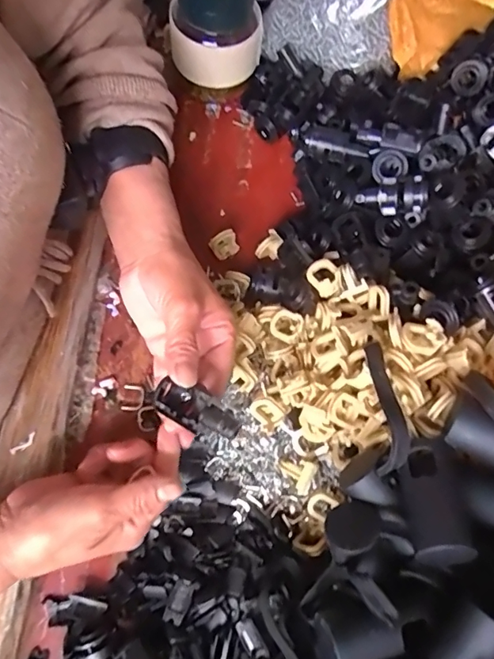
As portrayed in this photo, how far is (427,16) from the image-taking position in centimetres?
39.8

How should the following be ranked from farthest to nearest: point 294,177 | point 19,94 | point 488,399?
1. point 294,177
2. point 488,399
3. point 19,94

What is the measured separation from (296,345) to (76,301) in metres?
0.174

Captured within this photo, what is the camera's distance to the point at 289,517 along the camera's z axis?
1.079ft

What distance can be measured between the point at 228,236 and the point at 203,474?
0.191 metres

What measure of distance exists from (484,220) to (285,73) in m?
0.213

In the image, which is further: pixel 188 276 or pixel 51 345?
pixel 51 345

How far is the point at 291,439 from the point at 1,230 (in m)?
0.222

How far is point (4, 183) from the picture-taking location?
0.748 feet

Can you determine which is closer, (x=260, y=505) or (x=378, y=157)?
(x=260, y=505)

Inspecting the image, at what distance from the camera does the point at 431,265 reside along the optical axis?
1.180 ft

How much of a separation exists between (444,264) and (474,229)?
0.114 feet

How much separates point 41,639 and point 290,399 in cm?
22.7

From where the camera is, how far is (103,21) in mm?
314

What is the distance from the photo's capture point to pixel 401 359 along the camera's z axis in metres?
0.297

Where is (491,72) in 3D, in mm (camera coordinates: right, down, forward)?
(211, -222, 402)

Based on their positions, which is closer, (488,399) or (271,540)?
(488,399)

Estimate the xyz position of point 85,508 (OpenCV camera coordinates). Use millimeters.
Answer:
(-91, 101, 263)

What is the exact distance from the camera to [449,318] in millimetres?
304

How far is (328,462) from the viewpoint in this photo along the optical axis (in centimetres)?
32.1

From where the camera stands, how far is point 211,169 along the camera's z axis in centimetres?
42.7

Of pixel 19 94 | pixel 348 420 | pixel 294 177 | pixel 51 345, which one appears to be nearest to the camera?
pixel 19 94

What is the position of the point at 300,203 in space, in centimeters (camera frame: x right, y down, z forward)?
(4.8, -11.3, 41.8)
